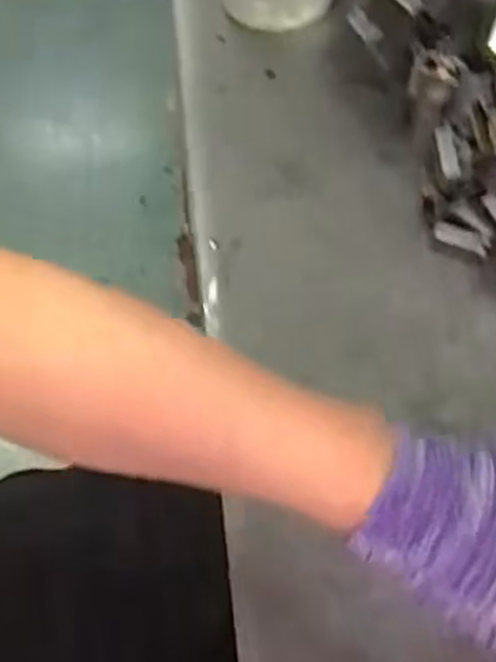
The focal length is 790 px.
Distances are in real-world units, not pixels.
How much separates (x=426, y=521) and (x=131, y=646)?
0.282m

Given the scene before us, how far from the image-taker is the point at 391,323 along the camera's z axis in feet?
1.733

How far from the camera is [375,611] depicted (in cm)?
43.7

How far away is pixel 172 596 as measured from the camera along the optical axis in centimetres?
51.5

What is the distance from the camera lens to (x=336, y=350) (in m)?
0.527

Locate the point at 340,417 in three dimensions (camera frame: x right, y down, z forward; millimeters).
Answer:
(36, 33, 326)

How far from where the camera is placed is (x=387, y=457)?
12.41 inches

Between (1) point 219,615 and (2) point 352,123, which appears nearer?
(1) point 219,615

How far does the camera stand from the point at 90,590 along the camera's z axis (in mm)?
510

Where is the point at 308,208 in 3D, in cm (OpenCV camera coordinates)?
(4.2, -9.0, 57.0)

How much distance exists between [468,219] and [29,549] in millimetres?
350

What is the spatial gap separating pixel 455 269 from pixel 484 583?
0.973 ft

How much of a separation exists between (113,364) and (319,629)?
200 mm

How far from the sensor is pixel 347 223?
1.852 feet

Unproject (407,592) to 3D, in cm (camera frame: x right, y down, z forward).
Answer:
(8.2, 13.5, 44.1)

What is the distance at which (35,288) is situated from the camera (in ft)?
1.081

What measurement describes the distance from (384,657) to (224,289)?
244 millimetres

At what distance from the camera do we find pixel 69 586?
1.670 ft

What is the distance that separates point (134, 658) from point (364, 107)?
0.412m
